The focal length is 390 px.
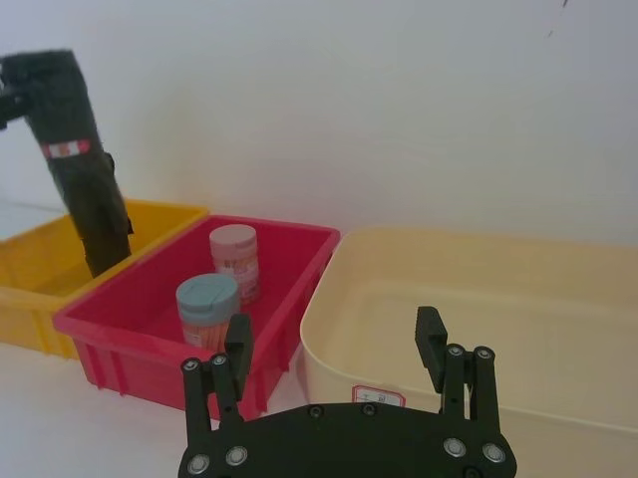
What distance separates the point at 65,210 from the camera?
68.0 cm

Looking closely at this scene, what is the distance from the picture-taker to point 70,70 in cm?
31.1

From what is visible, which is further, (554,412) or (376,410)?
(554,412)

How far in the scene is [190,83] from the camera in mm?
507

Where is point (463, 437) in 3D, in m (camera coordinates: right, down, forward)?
(0.038, 0.054, 0.105)

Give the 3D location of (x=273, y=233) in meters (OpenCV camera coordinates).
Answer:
(-0.057, -0.007, 0.475)

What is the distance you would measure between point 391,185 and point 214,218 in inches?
8.84

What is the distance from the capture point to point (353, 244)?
44.4 centimetres

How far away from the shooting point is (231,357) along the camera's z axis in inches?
6.01

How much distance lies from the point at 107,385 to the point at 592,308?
1.609 feet

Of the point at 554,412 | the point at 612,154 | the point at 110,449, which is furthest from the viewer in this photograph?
the point at 612,154

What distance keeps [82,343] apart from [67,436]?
0.069m

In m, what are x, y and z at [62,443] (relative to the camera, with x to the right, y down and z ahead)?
(-0.191, 0.151, 0.287)

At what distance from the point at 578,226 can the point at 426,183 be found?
0.176 metres

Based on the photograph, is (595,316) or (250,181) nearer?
(595,316)

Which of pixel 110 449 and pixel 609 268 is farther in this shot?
pixel 609 268

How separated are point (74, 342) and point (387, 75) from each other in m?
0.398

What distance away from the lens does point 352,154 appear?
1.593 ft

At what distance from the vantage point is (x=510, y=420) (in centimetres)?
21.1

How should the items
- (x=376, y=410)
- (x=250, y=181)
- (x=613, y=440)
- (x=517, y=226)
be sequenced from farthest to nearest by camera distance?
1. (x=250, y=181)
2. (x=517, y=226)
3. (x=613, y=440)
4. (x=376, y=410)

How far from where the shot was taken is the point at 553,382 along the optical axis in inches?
13.54

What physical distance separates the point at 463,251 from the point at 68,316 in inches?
15.31

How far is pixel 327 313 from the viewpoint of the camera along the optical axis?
36.2 cm
